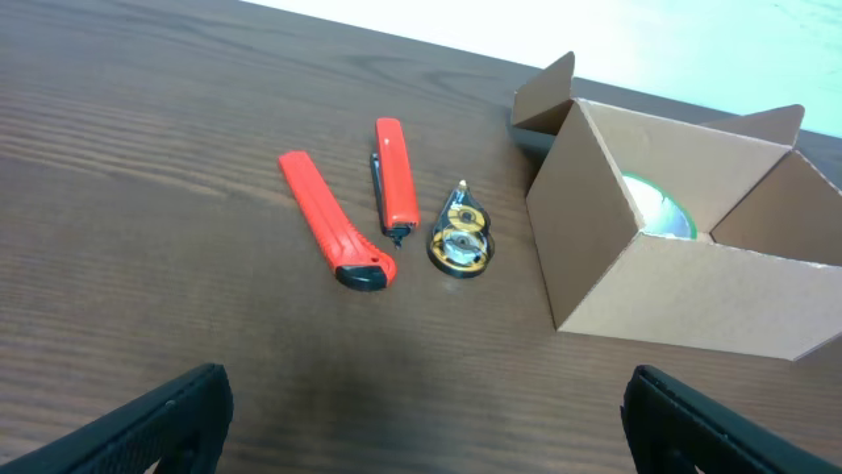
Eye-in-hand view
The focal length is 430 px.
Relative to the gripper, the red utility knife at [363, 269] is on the left.
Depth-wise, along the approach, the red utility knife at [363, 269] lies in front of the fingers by 6 in.
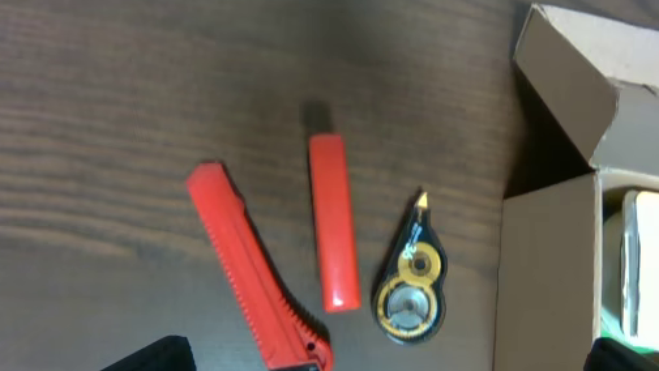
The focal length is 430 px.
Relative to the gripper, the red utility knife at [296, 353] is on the left.
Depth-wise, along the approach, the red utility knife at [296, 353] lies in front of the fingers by 5 in.
